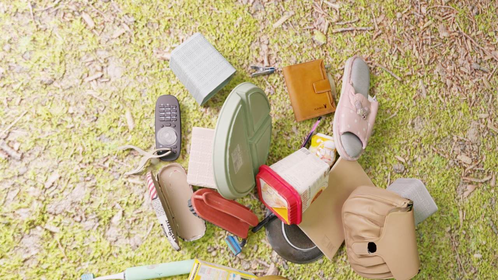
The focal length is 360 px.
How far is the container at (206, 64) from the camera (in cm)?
73.2
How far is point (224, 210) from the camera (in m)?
0.668
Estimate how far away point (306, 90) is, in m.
0.816
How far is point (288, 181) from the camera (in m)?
0.671
